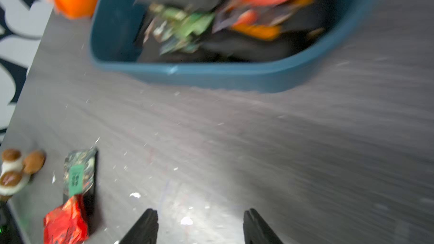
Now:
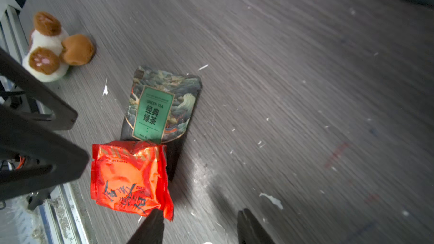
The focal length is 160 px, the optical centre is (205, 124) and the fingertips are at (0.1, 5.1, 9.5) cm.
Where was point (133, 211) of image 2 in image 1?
out of view
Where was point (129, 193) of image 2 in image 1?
[65, 236]
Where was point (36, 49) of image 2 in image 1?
[3, 174]
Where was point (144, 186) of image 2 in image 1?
[71, 225]
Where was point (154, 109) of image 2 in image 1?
[76, 176]
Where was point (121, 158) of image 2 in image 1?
[59, 215]
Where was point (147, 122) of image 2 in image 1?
[74, 186]
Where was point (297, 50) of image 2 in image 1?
[129, 115]
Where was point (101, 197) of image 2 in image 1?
out of view
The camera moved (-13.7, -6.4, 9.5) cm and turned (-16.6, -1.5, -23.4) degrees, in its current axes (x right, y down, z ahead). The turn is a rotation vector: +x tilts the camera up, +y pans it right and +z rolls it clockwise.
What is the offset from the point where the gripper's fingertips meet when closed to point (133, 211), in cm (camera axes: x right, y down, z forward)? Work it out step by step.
In image 1: out of view, so can't triangulate
Estimated depth ≈ 13.0 cm
Right of the camera ≈ -5.8 cm
Down from the camera ≈ 6.6 cm
Offset = (right, down, depth) - fingertips = (-5.8, 6.6, 13.0) - (0.1, 5.1, 9.5) = (-5.9, 1.5, 3.5) cm
Is that point where the fingertips would close? no
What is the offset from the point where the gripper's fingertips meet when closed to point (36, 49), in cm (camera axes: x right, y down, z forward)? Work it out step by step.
In image 1: (3, 174)
Lens distortion: small
Corrected for the turn = (3, 174) rotated by (16.6, 1.5, 23.4) degrees = (15, 45)
Shift in x = 15 - 36 = -21 px
Pixels from centre = 15 - 205 = -190 px
Depth = (focal length * move right - pixels from centre * move ahead) / shift = (160 * (-13.7) - (-190) * 9.5) / (-21) = (-2192 - (-1805)) / (-21) = -387 / (-21) = 18.4 cm
Right of the camera ≈ -19.5 cm
Down from the camera ≈ -8.0 cm
Offset = (right, down, depth) - fingertips = (-19.5, -8.0, 18.4) - (0.1, 5.1, 9.5) = (-19.6, -13.1, 8.9) cm
Is that point where the fingertips would close? no
